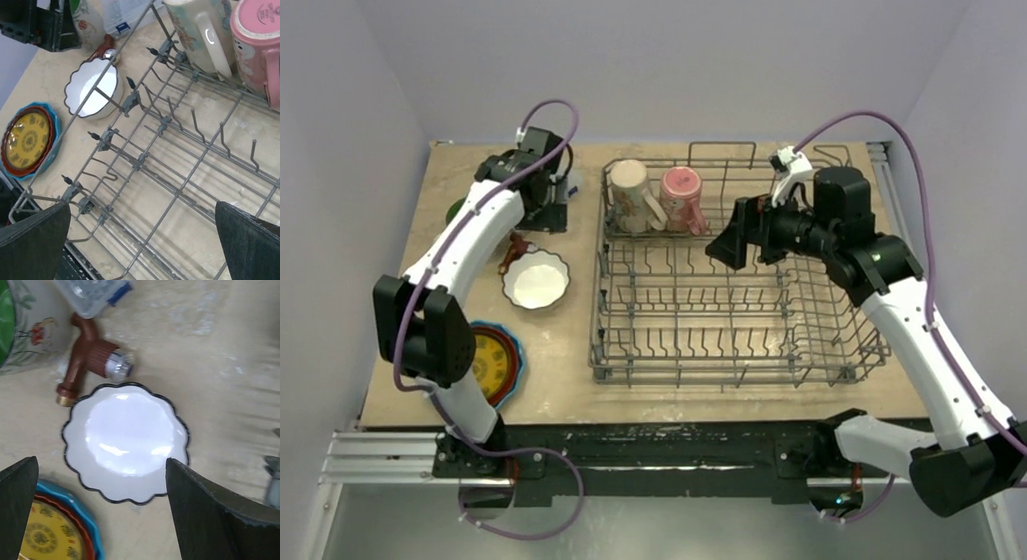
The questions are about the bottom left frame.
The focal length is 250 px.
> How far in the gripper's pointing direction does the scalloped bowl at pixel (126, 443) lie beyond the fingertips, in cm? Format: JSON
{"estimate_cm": 10.4}
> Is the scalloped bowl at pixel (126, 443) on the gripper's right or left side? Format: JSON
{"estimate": "right"}
